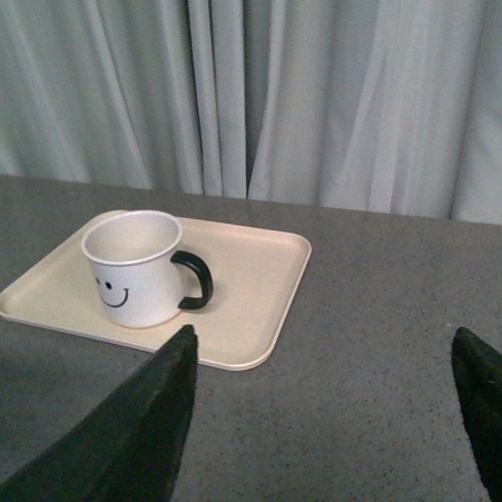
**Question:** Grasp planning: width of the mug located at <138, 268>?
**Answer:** 8.7 centimeters

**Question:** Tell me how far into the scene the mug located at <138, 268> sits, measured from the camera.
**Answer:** 39.0 centimeters

